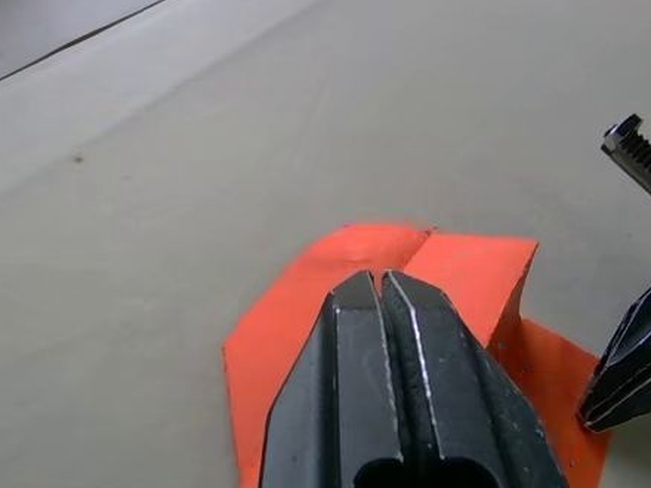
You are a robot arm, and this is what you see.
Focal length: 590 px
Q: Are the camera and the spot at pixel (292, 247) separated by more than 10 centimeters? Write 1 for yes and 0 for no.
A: 1
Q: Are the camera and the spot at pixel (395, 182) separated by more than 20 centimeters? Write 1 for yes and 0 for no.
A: 1
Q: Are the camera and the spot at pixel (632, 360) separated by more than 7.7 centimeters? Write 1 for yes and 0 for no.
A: 1
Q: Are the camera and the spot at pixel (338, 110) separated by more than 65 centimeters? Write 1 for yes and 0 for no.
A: 0
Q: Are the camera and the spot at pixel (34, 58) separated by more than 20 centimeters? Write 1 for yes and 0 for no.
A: 1
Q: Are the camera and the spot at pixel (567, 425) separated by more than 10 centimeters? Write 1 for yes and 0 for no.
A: 1
